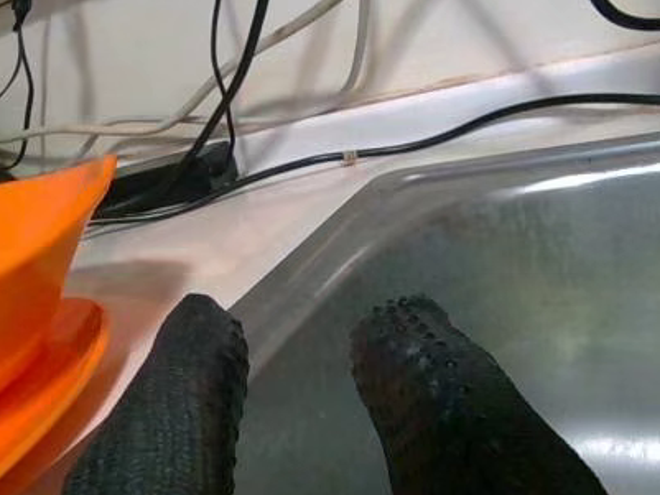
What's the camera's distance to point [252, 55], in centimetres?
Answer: Depth: 42.7 cm.
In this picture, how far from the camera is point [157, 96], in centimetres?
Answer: Point [157, 96] sits about 55.8 cm away.
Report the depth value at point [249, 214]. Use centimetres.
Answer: 43.6 cm from the camera.
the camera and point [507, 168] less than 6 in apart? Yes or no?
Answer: No
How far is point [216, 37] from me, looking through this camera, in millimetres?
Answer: Point [216, 37] sits about 510 mm away.
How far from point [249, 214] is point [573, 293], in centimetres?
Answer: Straight line: 20.4 cm.
